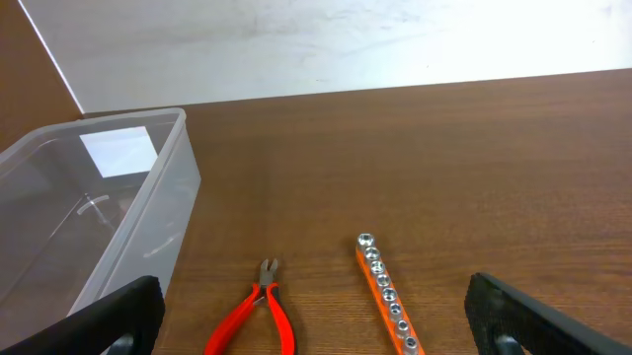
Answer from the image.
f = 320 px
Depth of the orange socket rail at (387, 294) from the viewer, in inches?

9.8 inches.

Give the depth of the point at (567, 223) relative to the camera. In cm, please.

30.2 centimeters.

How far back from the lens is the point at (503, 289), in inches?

3.1 inches.

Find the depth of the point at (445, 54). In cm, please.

56.0 centimeters.

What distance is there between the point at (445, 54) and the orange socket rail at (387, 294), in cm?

47.0 centimeters.

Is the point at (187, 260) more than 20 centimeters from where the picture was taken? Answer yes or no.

Yes.

